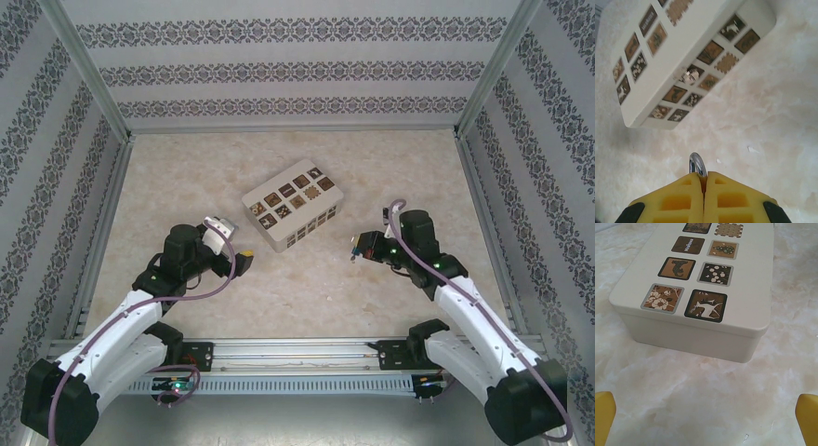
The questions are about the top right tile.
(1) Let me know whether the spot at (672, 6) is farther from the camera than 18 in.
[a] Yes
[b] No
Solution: [b]
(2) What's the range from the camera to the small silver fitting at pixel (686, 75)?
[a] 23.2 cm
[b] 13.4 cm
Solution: [a]
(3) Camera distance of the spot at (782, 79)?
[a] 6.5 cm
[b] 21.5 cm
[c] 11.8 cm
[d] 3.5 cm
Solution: [b]
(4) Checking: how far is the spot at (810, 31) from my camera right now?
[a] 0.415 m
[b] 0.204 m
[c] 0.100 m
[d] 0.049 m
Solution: [b]
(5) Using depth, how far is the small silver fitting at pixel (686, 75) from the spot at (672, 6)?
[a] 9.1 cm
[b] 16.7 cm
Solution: [a]
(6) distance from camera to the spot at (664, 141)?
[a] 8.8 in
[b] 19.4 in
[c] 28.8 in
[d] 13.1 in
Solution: [d]
